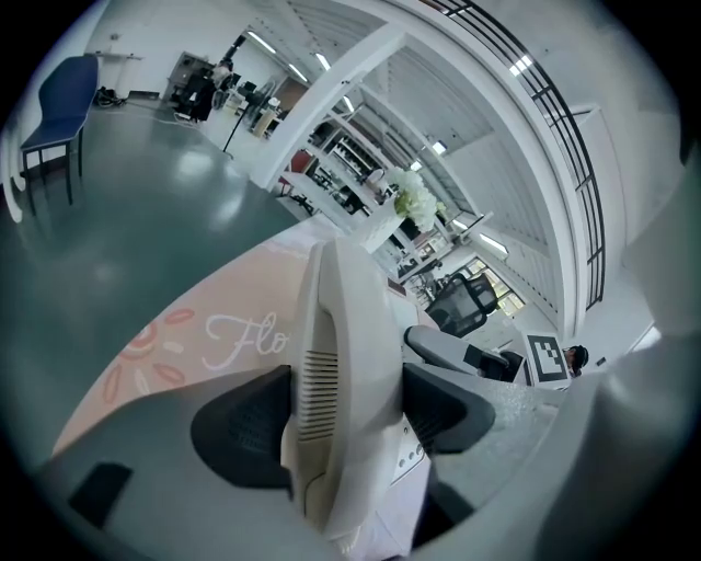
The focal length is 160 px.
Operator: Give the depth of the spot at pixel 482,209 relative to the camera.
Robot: around 324.9 cm
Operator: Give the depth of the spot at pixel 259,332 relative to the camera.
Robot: around 17.8 cm
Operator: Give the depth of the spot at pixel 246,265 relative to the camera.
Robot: around 21.9 cm
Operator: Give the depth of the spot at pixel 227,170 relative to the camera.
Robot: around 146.9 cm
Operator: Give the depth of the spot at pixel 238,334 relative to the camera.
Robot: around 15.9 cm
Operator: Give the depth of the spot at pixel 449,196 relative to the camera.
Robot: around 201.8 cm
